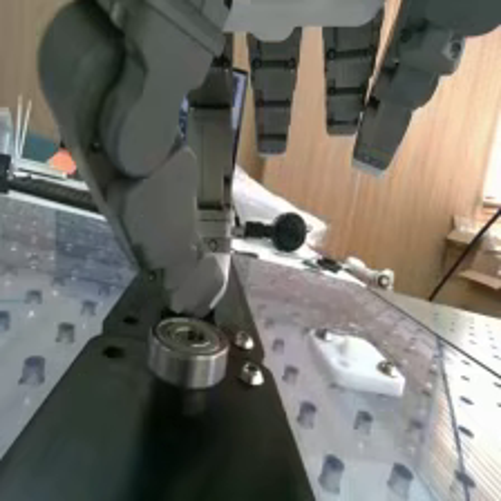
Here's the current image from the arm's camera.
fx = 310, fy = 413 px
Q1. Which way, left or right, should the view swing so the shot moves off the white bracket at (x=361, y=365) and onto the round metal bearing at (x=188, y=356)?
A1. Left

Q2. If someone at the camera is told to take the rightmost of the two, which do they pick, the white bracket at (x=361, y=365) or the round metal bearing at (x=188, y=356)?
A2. The white bracket

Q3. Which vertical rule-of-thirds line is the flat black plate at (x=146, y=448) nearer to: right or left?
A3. Left

